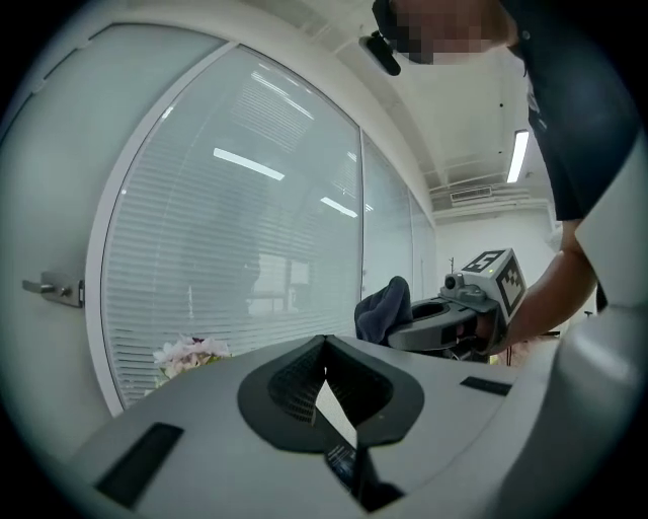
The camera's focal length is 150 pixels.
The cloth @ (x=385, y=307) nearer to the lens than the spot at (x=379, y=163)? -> Yes.
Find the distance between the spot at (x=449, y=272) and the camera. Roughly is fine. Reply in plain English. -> The spot at (x=449, y=272) sits 276 centimeters from the camera.
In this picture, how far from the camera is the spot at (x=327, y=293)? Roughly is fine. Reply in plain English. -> The distance from the camera to the spot at (x=327, y=293) is 71 centimeters.
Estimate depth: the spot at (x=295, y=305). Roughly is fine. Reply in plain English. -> In camera coordinates, the spot at (x=295, y=305) has a depth of 60 centimeters.
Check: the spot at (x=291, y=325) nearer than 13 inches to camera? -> No.
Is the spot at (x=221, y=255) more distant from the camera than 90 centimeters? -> No.
